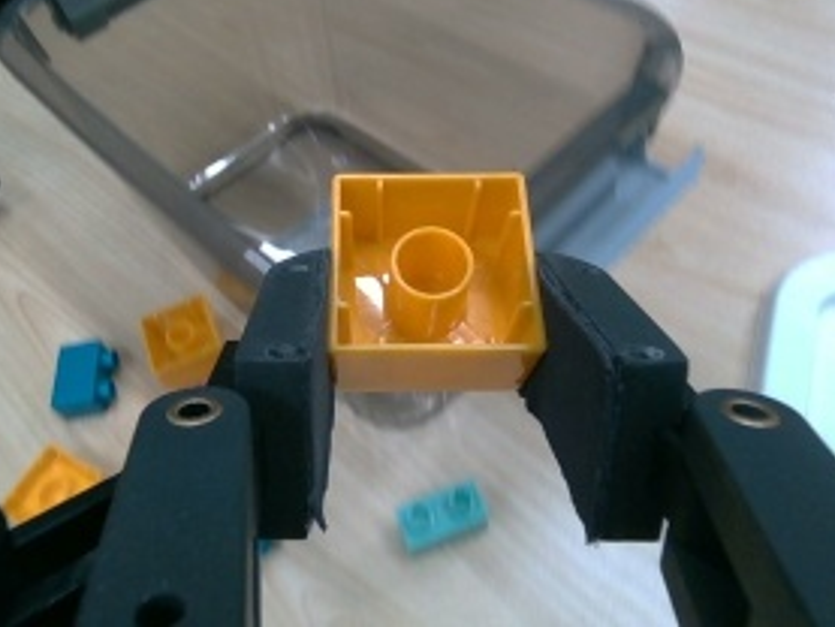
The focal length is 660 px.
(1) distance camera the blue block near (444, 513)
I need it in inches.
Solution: 9.3in
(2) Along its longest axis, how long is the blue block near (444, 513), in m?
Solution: 0.030m
